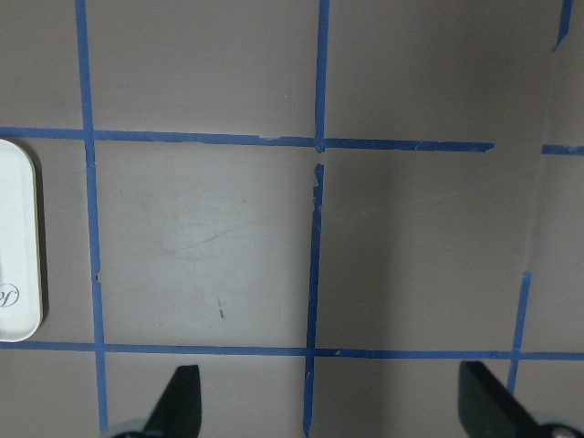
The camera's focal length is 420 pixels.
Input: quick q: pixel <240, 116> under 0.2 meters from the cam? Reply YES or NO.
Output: NO
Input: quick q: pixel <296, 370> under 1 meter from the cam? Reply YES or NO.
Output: YES
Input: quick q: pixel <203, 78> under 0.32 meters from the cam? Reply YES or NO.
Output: NO
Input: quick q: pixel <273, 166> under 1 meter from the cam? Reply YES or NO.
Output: YES
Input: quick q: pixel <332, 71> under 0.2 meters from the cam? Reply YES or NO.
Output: NO
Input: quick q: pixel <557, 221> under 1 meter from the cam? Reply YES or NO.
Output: YES
